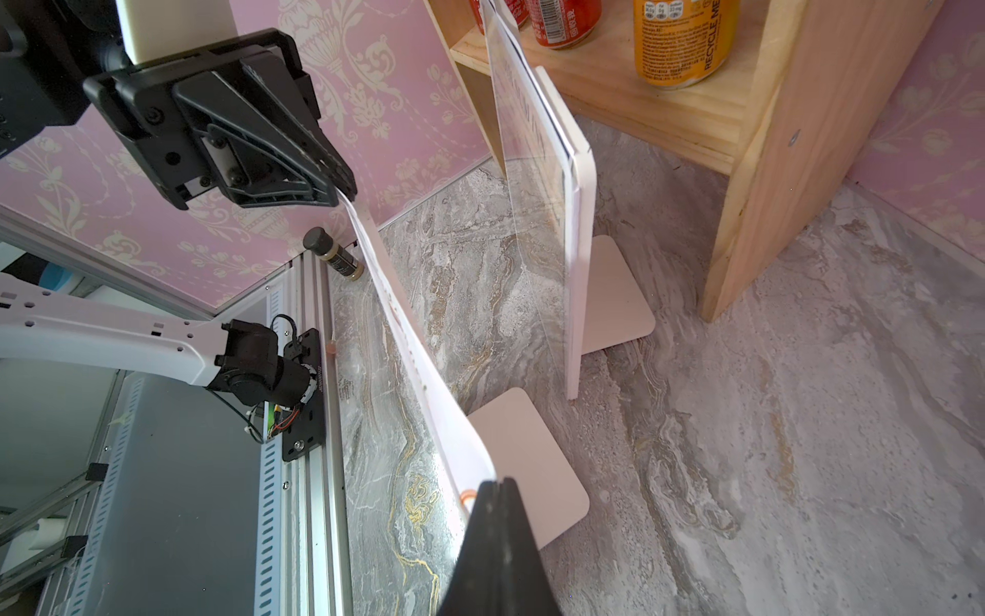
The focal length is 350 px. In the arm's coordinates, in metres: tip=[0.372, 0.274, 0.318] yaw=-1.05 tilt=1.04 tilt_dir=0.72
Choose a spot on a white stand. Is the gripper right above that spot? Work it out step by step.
White stand: pixel (527, 458)
Spot straight below the gripper: (596, 520)
Error right in the picture: about -0.067 m
Error up in the picture: about 0.057 m
Picture right, in the arm's axes = (cos(yaw), sin(yaw)) = (cos(-1.05), sin(-1.05)) = (0.498, -0.867)
Picture up, in the arm's axes = (-sin(yaw), cos(yaw)) = (0.867, 0.498)
Move = error right * picture right + error up * picture up = -0.067 * (0.498, -0.867) + 0.057 * (0.867, 0.498) = (0.016, 0.086) m
New position = tip + move = (0.372, 0.274) + (0.016, 0.086) = (0.388, 0.360) m
Distance to move = sqrt(0.016^2 + 0.086^2) = 0.087 m
Lined up (within 0.02 m)? 0.087 >= 0.02, so no
